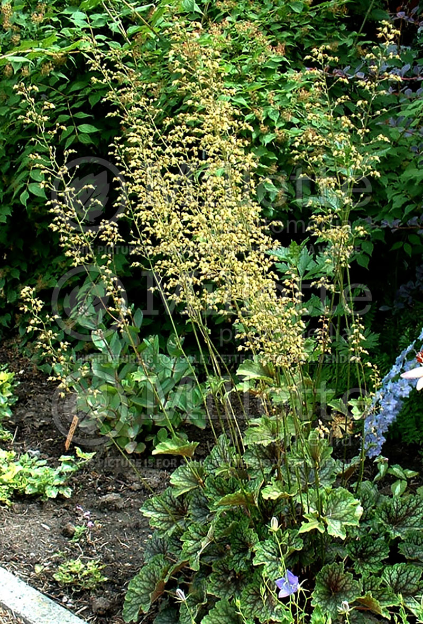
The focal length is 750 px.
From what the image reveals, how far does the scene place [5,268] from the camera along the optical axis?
4.56m

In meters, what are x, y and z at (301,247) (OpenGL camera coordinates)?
(0.33, 0.23, -2.73)

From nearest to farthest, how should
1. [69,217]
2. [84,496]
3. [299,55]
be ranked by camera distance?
1. [69,217]
2. [84,496]
3. [299,55]

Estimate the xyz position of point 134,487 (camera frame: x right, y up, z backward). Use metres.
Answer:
(-0.33, -0.76, -3.27)

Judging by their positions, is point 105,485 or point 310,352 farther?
point 105,485

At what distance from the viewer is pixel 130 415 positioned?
3334 mm

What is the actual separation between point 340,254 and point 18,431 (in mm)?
2253

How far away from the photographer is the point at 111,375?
334 cm

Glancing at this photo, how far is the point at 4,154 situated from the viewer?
4.14 metres

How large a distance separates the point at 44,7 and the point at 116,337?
6.17 feet

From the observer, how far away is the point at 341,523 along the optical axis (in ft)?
6.82

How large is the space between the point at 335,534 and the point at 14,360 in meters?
2.97

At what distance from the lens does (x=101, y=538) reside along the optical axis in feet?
9.58

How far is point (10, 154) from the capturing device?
429cm

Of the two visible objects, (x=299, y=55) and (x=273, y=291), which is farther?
(x=299, y=55)

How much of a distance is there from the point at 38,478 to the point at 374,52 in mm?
2439

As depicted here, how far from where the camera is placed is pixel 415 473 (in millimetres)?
2590

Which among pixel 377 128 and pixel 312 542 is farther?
pixel 377 128

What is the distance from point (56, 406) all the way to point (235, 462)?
1651 mm

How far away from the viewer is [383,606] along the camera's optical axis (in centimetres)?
213

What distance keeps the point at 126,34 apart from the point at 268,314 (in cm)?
228

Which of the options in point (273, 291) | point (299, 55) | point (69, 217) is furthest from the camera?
point (299, 55)

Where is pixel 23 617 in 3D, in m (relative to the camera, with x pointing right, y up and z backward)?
(-0.62, -1.01, -2.48)
